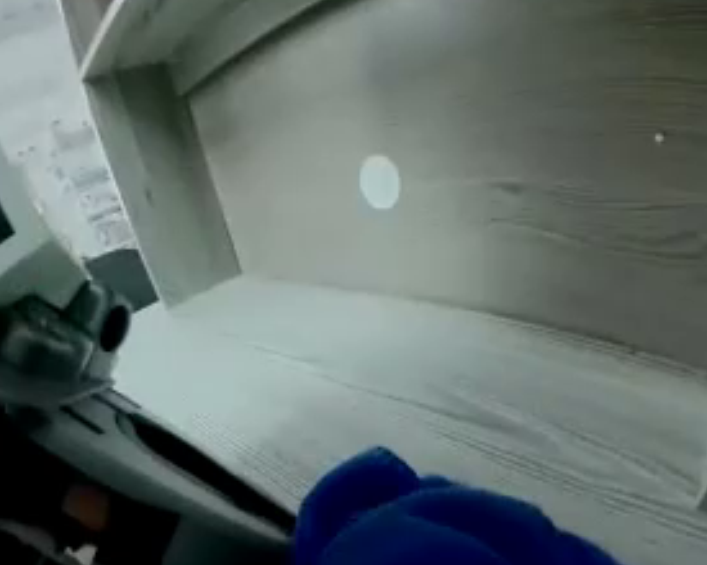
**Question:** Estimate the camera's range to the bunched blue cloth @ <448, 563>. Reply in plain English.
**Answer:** Depth: 7.3 centimeters.

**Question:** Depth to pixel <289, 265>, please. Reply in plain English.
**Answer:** Approximately 53.2 centimeters.

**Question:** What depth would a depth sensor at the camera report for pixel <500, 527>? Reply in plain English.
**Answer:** That's 8.4 centimeters.

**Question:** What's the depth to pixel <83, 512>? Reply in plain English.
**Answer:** 7.0 centimeters, roughly.

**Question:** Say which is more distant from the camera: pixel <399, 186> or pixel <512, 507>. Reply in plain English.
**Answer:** Pixel <399, 186>.

